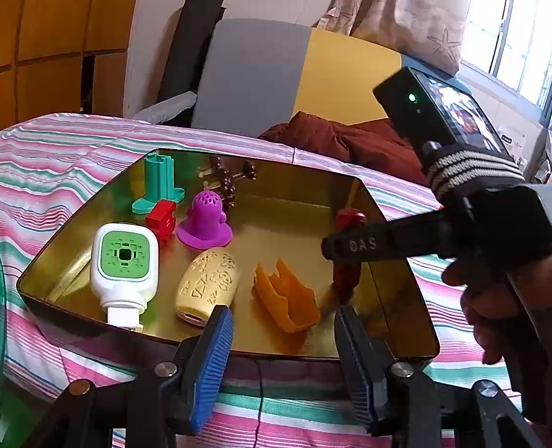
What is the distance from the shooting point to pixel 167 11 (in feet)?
3.591

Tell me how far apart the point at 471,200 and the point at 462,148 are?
0.078 feet

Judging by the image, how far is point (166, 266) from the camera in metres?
0.248

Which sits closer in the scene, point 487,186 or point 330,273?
point 487,186

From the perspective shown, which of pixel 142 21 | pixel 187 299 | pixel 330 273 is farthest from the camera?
pixel 142 21

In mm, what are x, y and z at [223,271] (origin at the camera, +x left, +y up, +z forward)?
(40, -35, 220)

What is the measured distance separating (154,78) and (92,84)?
0.384 meters

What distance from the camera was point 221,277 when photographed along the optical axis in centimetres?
21.4

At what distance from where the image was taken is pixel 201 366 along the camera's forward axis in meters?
0.077

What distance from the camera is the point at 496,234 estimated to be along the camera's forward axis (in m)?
0.095

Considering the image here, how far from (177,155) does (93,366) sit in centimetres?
27.9

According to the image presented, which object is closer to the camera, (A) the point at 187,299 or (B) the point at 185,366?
(B) the point at 185,366

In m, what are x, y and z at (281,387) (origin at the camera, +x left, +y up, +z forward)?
(-0.003, -0.097, 0.158)

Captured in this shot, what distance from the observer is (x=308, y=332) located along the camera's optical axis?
21.9cm

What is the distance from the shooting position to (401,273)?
8.91 inches

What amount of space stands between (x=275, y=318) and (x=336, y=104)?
3.286 ft

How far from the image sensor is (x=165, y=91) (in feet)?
3.710

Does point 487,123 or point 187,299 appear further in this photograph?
point 187,299

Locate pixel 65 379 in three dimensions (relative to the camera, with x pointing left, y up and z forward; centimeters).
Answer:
(14.6, -10.4, 14.4)

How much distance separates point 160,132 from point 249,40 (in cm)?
68.3

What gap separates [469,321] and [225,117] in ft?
3.601

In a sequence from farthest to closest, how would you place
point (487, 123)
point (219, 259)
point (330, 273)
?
point (330, 273) → point (219, 259) → point (487, 123)

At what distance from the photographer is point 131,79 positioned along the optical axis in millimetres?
1283
